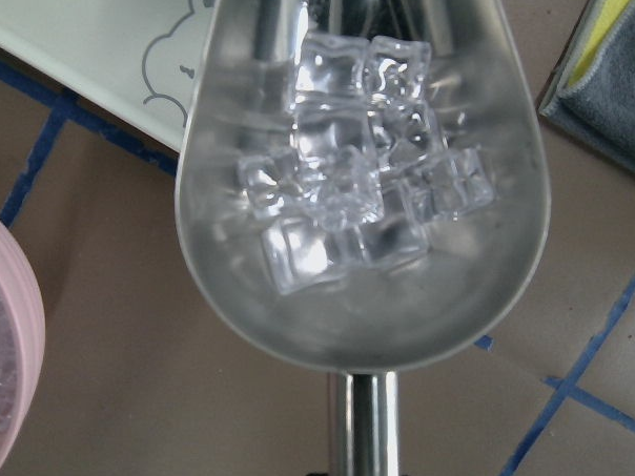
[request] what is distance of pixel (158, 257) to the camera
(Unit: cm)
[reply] 31.3 cm
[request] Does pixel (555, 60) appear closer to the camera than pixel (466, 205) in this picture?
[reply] no
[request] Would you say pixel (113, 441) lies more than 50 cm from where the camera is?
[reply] no
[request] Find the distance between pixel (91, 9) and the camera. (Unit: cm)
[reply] 28.3 cm
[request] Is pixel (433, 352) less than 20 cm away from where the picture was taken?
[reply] yes
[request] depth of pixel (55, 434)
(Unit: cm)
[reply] 32.6 cm
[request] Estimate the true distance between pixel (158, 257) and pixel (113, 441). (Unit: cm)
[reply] 13.4 cm
